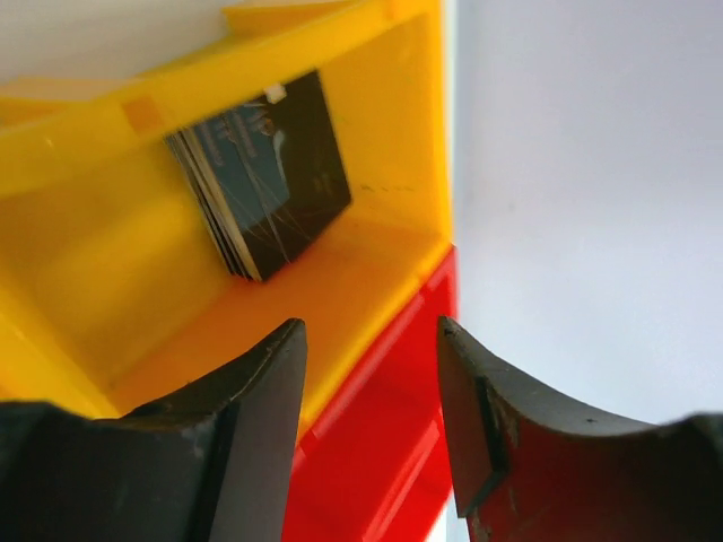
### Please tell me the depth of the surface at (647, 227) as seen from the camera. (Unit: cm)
33.1 cm

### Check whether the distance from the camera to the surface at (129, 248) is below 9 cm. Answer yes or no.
no

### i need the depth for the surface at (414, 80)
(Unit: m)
0.164 m

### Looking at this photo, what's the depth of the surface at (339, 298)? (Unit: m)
0.191 m

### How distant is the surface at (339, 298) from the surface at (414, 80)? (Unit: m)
0.092 m

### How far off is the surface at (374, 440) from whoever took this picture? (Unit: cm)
26.8 cm

